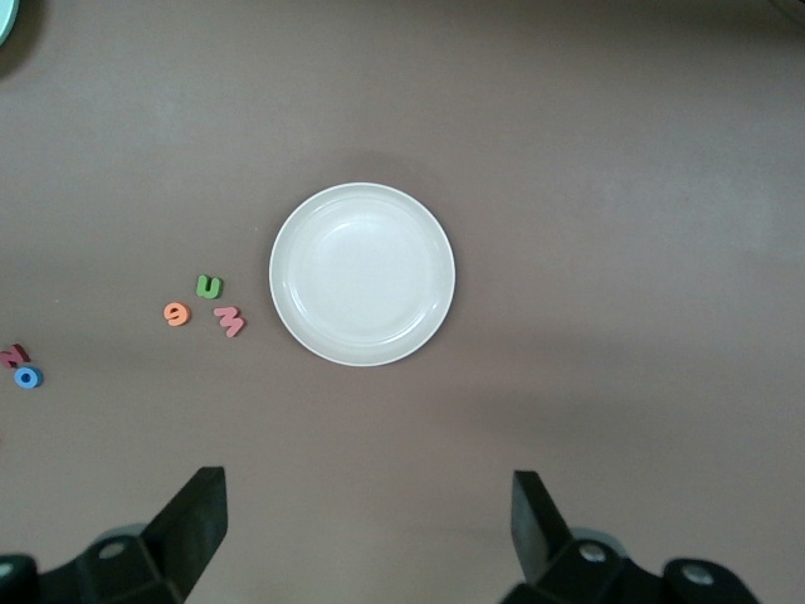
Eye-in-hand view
As far as I can tell, the plate at (361, 269) is 53.9 centimeters from the camera.
Judging by the wrist camera, the tool tip reaches alignment with the plate at (361, 269) by moving up.
Relative to the jaws, the side-to-side position of the plate at (361, 269) is 3.4 centimeters to the left.
